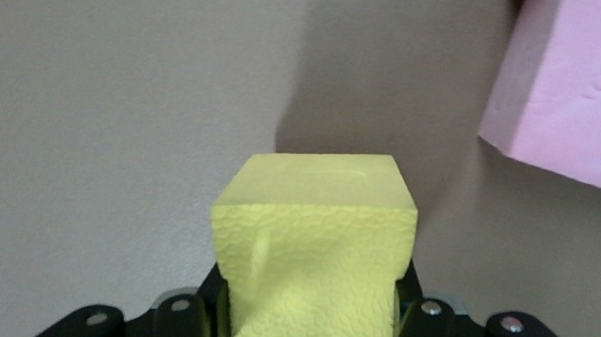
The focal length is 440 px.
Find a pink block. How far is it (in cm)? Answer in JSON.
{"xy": [594, 103], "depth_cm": 13.3}
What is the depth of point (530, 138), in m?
0.137
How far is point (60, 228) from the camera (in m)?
0.210
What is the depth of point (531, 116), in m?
0.136
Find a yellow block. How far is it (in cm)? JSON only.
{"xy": [314, 230], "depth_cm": 12.3}
